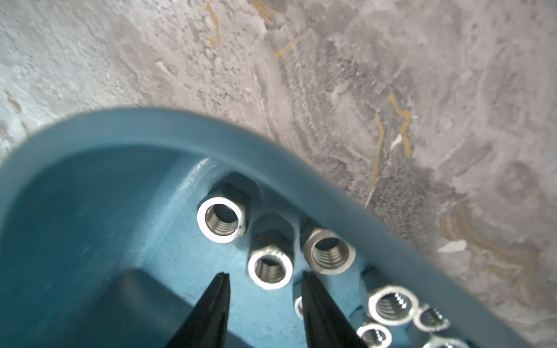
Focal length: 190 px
Question: How far must you still advance to be level with the small nut near (x=269, y=262)?
Answer: 0.4 inches

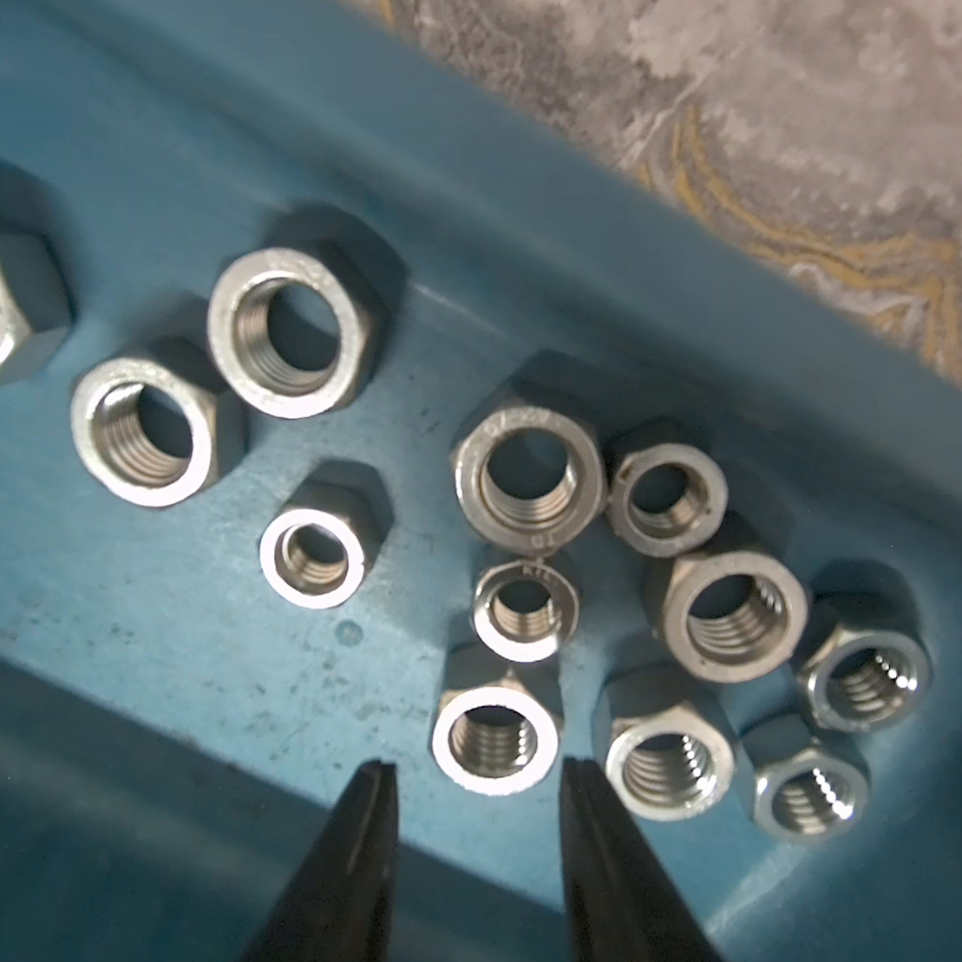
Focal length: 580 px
Question: How far must you still advance to be level with the small nut near (x=496, y=731)?
Answer: 0.8 inches

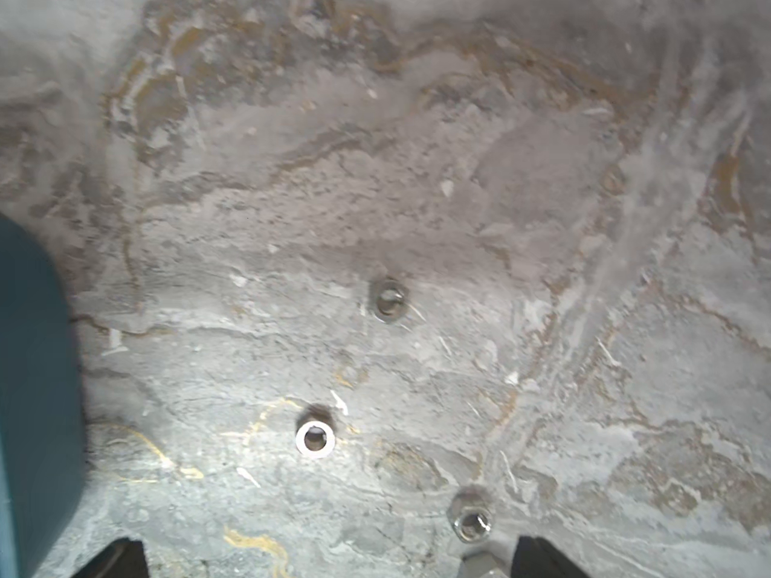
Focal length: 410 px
Question: How far must you still advance to be level with the nut near (x=483, y=576)?
Answer: 2.4 inches

